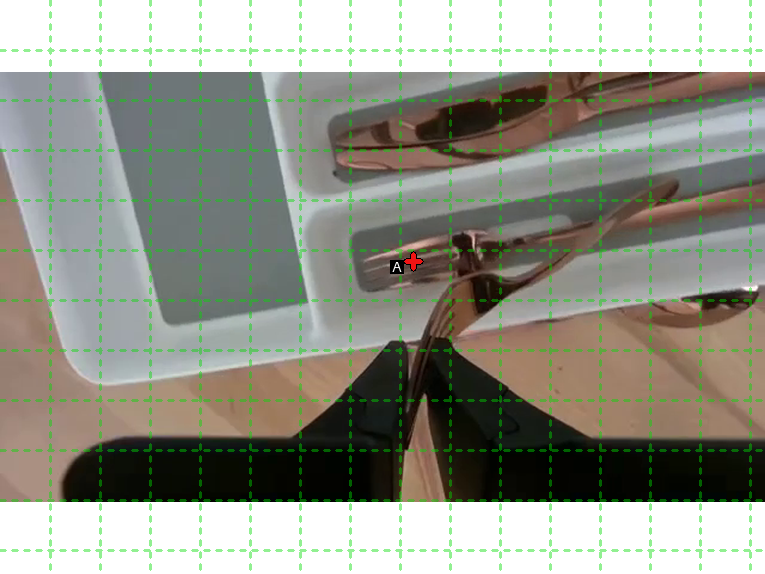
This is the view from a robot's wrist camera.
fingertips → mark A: 9.1 cm
